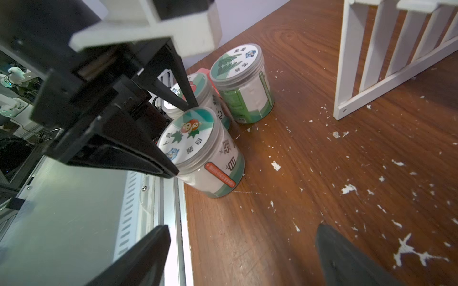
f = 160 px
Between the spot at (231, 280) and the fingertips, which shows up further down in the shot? The spot at (231, 280).
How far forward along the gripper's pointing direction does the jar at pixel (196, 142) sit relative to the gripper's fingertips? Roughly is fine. 0.09 m.
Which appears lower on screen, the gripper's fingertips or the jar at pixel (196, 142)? The gripper's fingertips.
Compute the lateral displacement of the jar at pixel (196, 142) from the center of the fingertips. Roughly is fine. Left 0.05 m.
